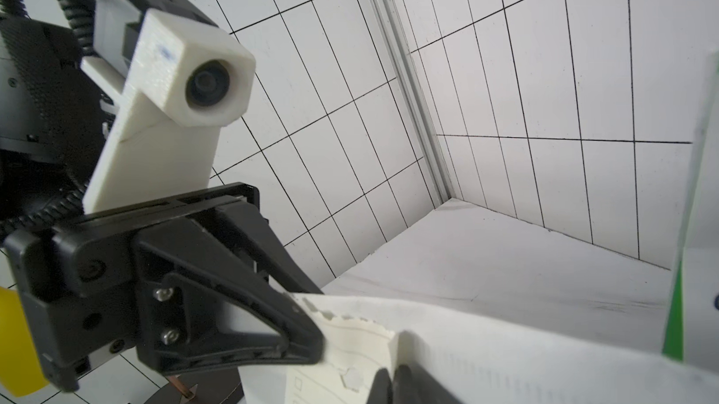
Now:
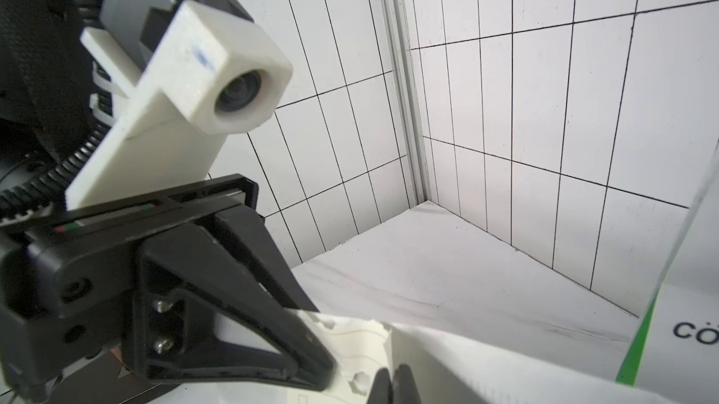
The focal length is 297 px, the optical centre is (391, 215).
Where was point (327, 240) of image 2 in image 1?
[357, 252]
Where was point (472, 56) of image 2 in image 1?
[469, 43]
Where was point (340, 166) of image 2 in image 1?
[359, 178]
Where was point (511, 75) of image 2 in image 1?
[511, 50]
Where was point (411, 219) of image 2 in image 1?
[436, 218]
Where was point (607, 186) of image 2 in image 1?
[635, 141]
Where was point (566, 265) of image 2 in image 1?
[607, 237]
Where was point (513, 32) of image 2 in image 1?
[504, 7]
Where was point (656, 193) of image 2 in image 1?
[692, 136]
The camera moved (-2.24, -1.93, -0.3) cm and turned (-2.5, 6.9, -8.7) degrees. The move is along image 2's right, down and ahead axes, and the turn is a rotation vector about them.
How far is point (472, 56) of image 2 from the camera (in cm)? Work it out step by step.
Same point in image 1: (469, 43)
Lens distortion: small, but non-square pixels can throw off triangulation
Depth by eye ≈ 45.9 cm
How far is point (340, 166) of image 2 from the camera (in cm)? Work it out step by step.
Same point in image 1: (359, 178)
Lens distortion: small
Without the rotation = (359, 178) rotated by (2.5, -6.9, 8.7) degrees = (329, 157)
Disparity in x = 329 − 340 = -11 px
Pixels from centre = 329 − 391 = -62 px
Depth = (focal length × move right − pixels from centre × move ahead) ÷ disparity = (297 × (-2.24) − (-62) × (-0.3)) ÷ (-11) = (-665.28 − 18.6) ÷ (-11) = -683.88 ÷ (-11) = 62.2 cm
